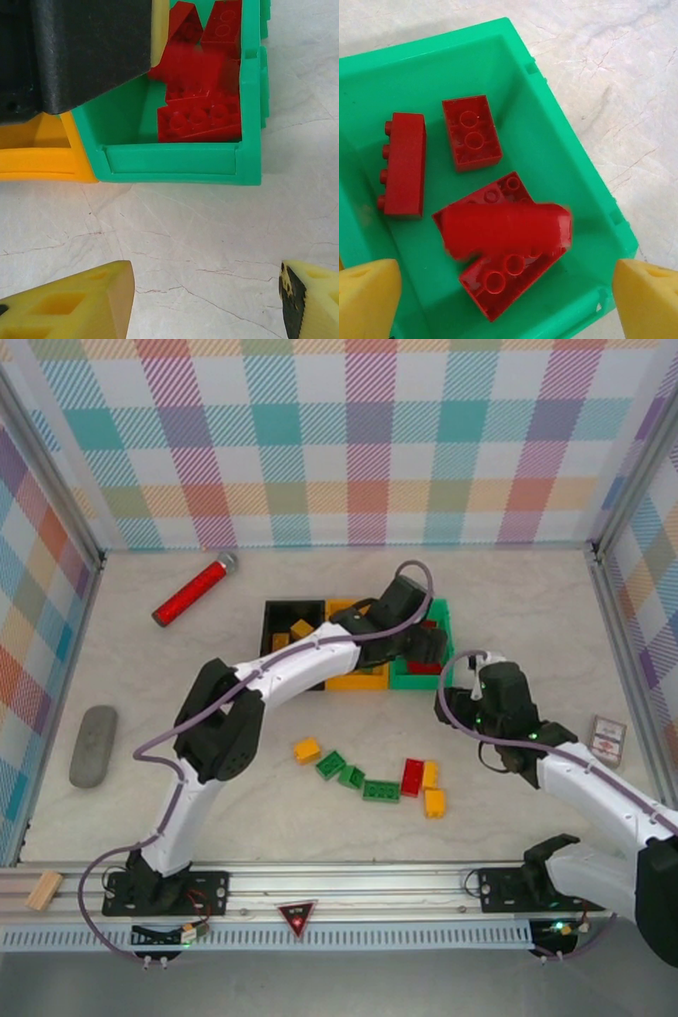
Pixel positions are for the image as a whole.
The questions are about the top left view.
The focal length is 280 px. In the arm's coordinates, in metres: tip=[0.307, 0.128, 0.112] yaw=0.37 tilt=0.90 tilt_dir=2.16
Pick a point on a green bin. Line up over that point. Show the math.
Green bin: pixel (177, 169)
Where the gripper would land: (246, 282)
Error right in the image ≈ -0.036 m
Error up in the image ≈ 0.070 m
Image right, in the arm's axes = (cos(yaw), sin(yaw)) = (cos(0.37), sin(0.37)) = (0.932, 0.362)
Image up, in the arm's axes = (-sin(yaw), cos(yaw)) = (-0.362, 0.932)
Move = error right × image right + error up × image up = -0.036 × (0.932, 0.362) + 0.070 × (-0.362, 0.932) = (-0.059, 0.052) m
Target = tip + move = (0.307, 0.128) + (-0.059, 0.052) = (0.248, 0.180) m
Length of the move = √((-0.059)² + 0.052²) = 0.079 m
Lined up to begin with (within 0.02 m)? 0.079 ≥ 0.02, so no
